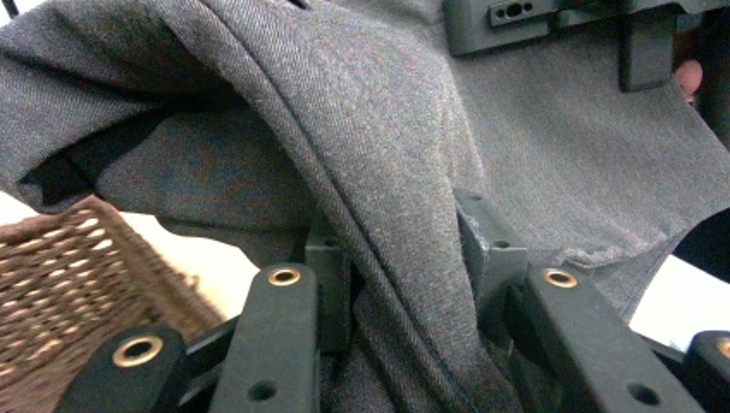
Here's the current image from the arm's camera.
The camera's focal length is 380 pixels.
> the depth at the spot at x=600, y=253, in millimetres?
Estimated at 123 millimetres.
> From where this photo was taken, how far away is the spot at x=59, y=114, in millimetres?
Looks like 91 millimetres.
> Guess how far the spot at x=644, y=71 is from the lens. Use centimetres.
14.2 centimetres, roughly.
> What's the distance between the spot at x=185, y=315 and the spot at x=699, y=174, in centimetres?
28.4 centimetres or so.
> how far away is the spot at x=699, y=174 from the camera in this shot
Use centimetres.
It's roughly 14.0 centimetres from the lens.
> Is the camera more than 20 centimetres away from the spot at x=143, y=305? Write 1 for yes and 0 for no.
1
